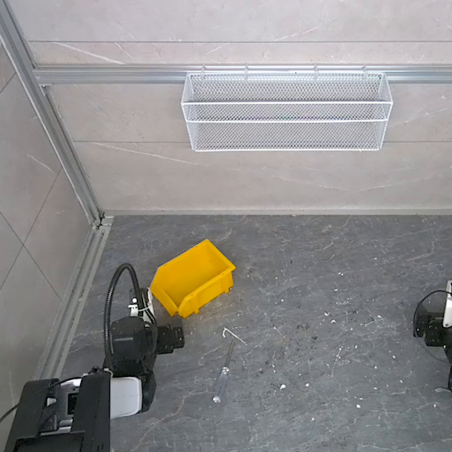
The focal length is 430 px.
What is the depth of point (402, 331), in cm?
99.3
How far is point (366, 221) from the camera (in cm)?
121.8
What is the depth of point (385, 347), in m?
0.97
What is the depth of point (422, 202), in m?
1.25
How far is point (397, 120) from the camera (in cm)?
104.5
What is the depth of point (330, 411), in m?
0.88
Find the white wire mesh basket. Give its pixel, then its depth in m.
(247, 115), 1.029 m
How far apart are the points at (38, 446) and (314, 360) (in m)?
0.60
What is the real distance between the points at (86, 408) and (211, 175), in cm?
79.7
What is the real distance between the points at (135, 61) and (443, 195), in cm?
87.9
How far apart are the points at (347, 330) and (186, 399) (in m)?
0.39
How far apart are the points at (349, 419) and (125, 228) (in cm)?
78.6
